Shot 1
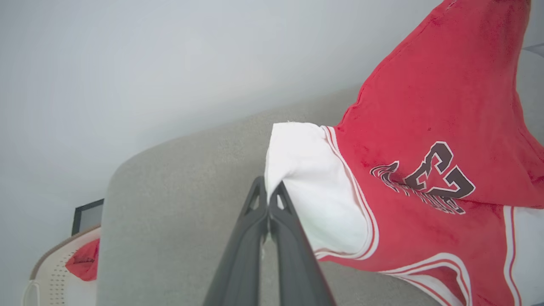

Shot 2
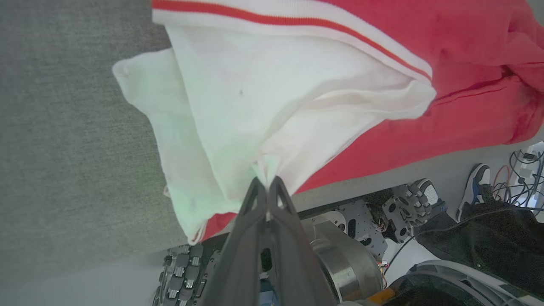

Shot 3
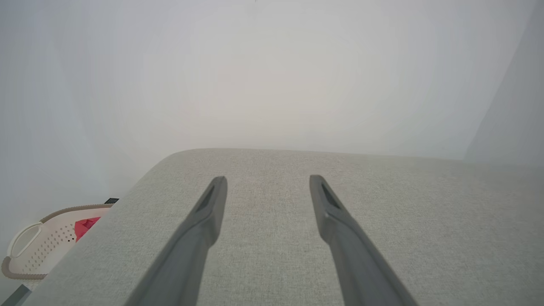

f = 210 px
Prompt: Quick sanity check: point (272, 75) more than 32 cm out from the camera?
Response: yes

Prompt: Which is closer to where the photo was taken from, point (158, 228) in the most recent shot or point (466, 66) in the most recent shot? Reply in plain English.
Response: Point (158, 228) in the most recent shot is closer.

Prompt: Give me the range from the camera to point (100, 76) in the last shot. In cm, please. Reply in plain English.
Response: Roughly 50.1 cm.

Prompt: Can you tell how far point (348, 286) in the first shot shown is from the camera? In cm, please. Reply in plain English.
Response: 25.0 cm, roughly.

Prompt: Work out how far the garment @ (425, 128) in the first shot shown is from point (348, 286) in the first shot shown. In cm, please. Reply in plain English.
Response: It comes to 23.1 cm.

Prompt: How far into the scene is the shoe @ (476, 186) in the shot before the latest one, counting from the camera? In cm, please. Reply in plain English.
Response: Its depth is about 91.0 cm.

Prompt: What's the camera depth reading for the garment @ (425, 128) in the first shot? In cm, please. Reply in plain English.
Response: It's roughly 28.2 cm from the lens.

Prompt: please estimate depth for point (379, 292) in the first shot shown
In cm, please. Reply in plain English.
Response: It's roughly 24.5 cm from the lens.

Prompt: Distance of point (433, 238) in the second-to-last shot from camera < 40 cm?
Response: no

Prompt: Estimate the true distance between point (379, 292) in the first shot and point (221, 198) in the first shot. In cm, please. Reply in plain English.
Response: The distance is about 24.2 cm.

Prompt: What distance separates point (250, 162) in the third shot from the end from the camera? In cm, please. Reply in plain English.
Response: Depth: 35.3 cm.

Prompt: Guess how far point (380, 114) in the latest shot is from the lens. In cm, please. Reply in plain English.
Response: Close to 52.5 cm.

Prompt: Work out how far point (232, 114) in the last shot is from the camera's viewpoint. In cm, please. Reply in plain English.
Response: 53.7 cm, roughly.

